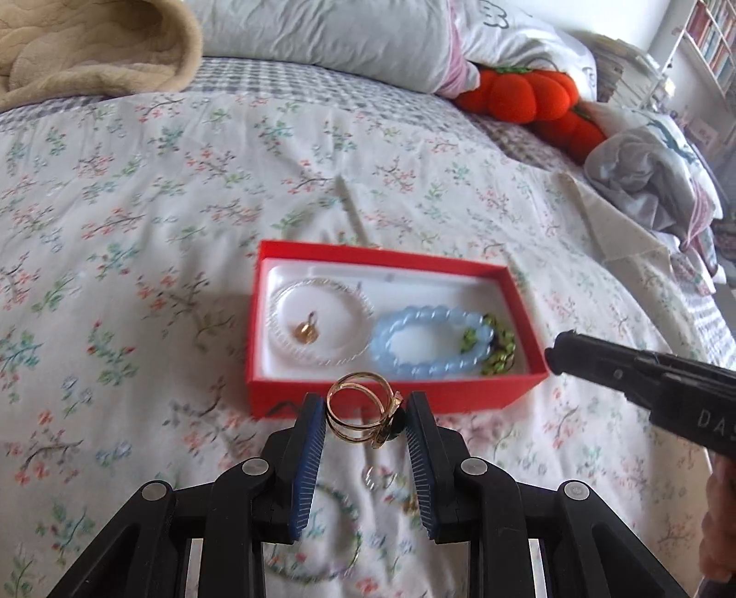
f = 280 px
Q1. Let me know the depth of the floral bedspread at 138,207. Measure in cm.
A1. Roughly 25.2 centimeters.

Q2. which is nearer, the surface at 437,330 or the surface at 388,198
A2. The surface at 437,330, it seems.

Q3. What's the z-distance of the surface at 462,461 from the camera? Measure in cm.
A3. Somewhere near 7.7 centimeters.

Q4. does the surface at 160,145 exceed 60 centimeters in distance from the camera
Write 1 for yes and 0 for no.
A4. 0

